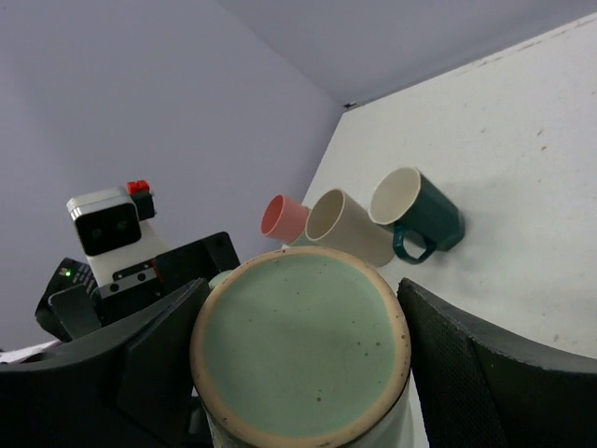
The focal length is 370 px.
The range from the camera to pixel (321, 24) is seventy-seven centimetres.
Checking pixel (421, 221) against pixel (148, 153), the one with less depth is pixel (421, 221).
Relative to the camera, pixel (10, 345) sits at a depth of sixty-nine centimetres.
